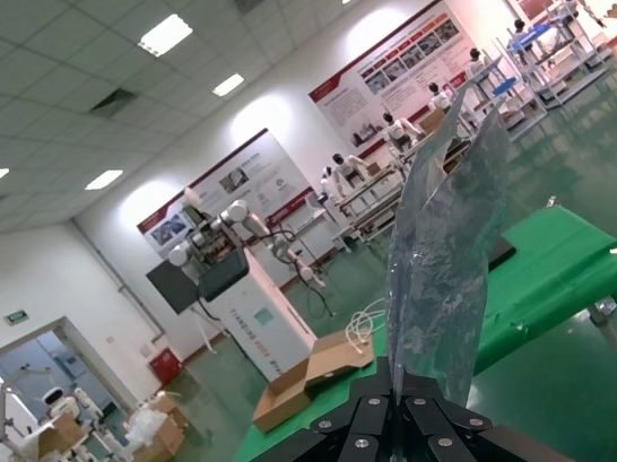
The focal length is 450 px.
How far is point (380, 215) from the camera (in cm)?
817.8
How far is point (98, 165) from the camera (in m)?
8.031
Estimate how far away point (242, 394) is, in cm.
515.7
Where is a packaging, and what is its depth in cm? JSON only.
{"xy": [335, 358], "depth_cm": 137.6}
